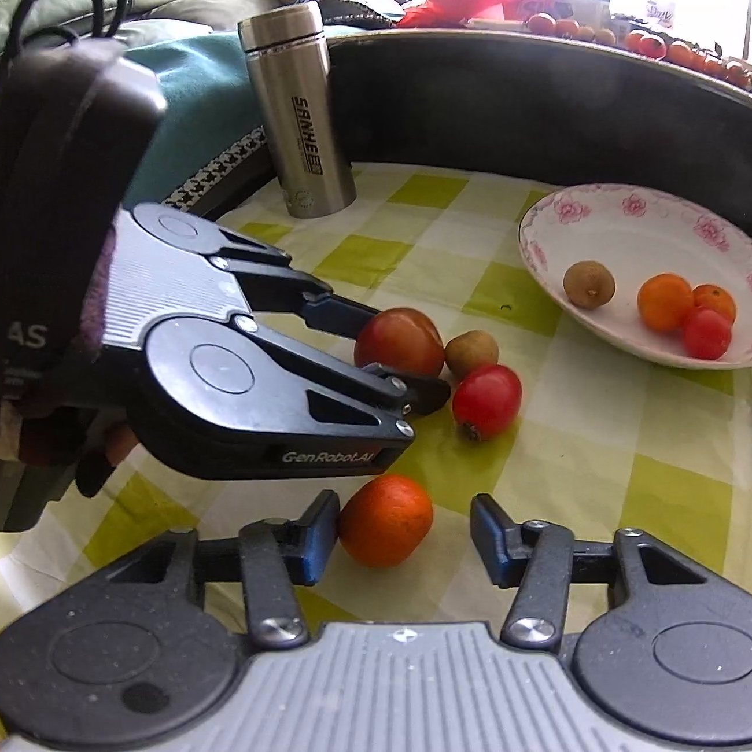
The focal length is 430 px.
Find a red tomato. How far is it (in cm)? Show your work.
Location: (488, 395)
Opposite edges: (461, 425), (516, 375)
Span in the image = sqrt((516 - 461)^2 + (425 - 375)^2) = 74 px
Actual span: about 3.3 cm
Depth = focal length * actual span / span in the image = 430 * 3.3 / 74 = 19.2 cm
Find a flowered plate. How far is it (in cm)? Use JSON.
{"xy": [642, 233], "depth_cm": 26.3}
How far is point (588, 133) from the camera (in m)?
0.282
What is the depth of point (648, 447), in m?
0.179
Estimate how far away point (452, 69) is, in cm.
28.1
